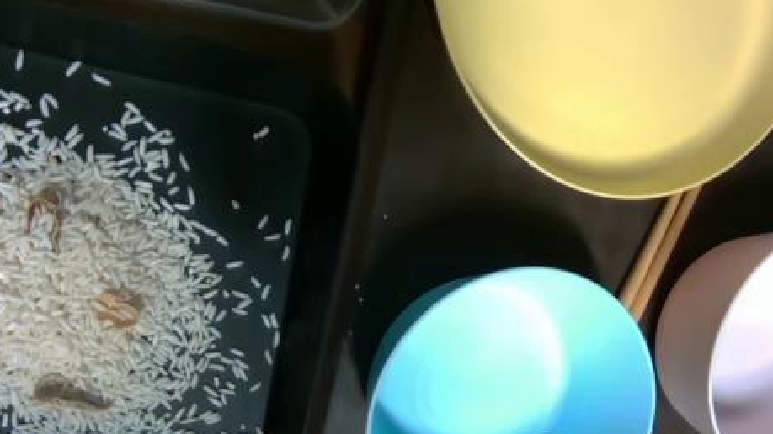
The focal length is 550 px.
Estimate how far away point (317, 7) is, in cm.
20.7
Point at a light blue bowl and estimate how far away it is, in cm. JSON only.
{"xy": [511, 365], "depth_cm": 25.1}
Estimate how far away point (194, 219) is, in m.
0.211
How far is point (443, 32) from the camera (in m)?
0.207
